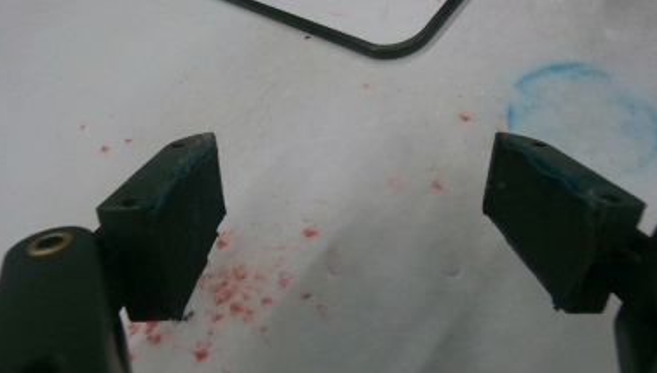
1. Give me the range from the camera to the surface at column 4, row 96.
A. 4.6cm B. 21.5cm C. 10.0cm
B
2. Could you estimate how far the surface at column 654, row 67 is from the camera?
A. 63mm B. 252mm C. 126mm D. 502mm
C
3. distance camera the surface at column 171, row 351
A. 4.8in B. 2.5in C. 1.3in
A
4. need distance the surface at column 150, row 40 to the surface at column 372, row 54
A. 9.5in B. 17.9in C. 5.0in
C
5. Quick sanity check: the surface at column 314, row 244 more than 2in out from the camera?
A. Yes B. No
A
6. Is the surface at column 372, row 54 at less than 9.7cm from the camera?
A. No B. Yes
A
